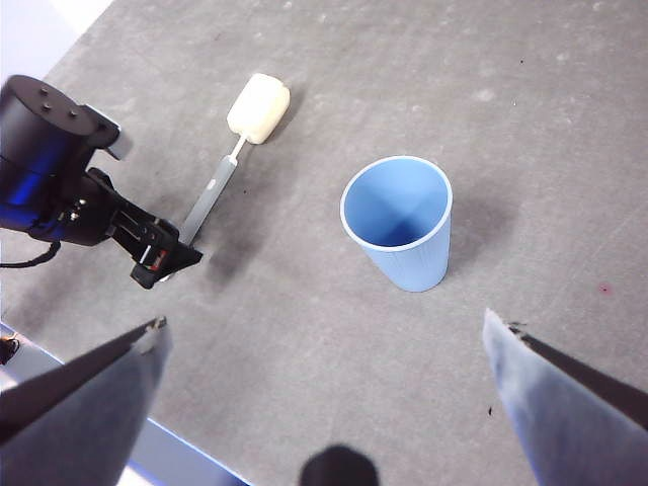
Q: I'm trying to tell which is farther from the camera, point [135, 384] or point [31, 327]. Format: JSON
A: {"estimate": "point [31, 327]"}
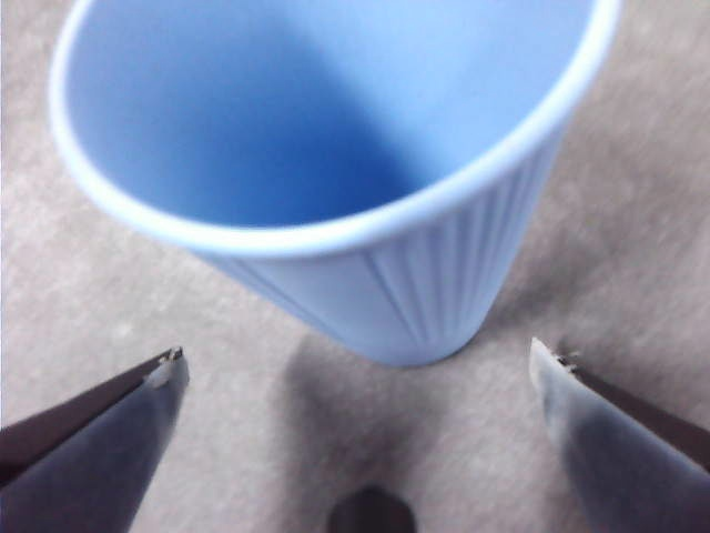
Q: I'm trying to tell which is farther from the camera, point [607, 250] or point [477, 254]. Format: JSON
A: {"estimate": "point [607, 250]"}
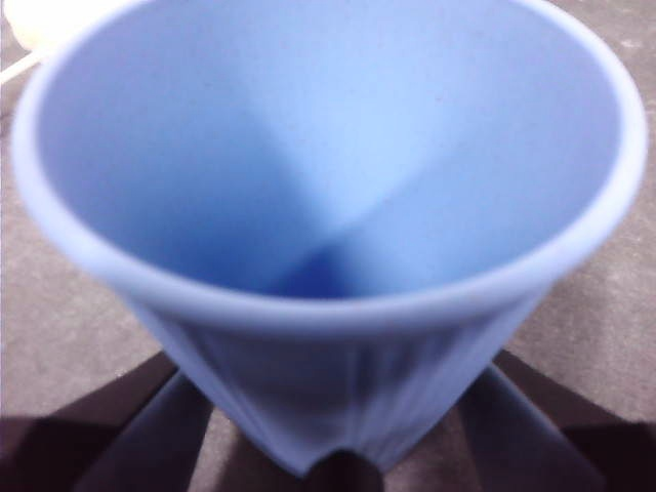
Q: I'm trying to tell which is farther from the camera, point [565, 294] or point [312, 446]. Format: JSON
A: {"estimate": "point [565, 294]"}
